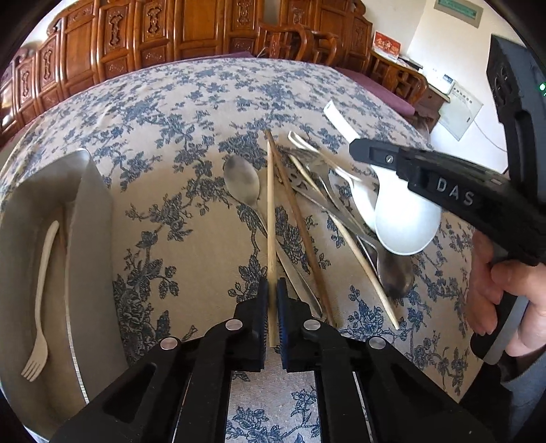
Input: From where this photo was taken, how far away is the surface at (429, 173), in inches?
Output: About 3.0in.
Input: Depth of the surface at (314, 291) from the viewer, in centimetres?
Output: About 14.0cm.
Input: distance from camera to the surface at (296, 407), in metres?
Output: About 0.096m.
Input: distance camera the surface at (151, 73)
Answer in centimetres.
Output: About 33.8cm.
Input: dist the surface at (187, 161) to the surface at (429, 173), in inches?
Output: About 7.7in.
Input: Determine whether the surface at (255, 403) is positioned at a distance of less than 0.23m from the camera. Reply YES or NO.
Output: YES.
